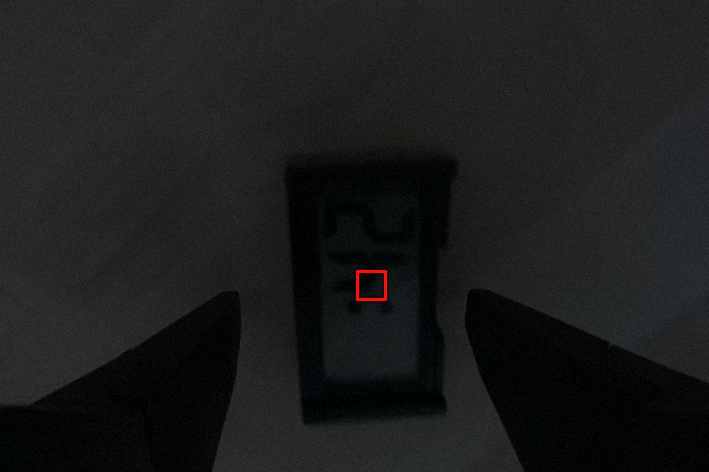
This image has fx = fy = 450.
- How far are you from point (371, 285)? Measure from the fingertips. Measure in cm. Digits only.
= 1.1
